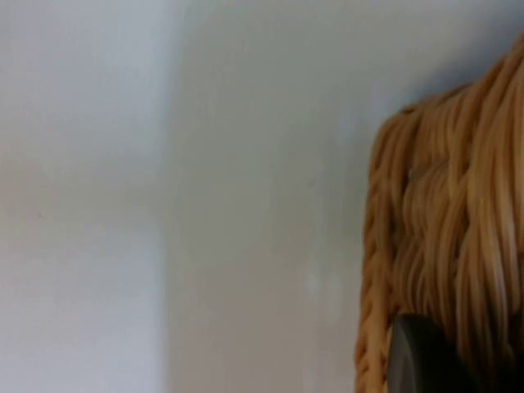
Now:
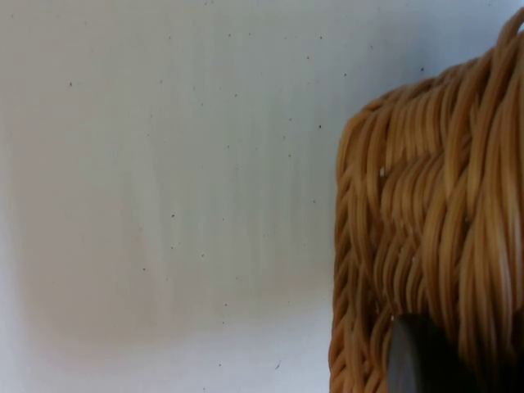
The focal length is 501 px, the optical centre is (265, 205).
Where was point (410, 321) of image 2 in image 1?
on the gripper
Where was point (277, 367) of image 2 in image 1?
hidden
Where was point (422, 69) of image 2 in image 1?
out of view
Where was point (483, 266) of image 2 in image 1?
moved
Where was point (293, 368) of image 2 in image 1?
hidden
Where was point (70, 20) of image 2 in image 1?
out of view
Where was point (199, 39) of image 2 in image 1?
out of view
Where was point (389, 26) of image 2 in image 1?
out of view
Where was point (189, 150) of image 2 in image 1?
[325, 103]
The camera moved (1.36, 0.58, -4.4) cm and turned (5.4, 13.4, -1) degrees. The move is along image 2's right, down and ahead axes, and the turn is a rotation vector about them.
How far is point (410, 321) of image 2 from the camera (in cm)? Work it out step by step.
In image 1: it moves with the camera, so can't triangulate
Estimated depth ≈ 11.1 cm
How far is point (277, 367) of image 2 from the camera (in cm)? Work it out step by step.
In image 1: hidden, so can't triangulate
Estimated depth ≈ 27.2 cm
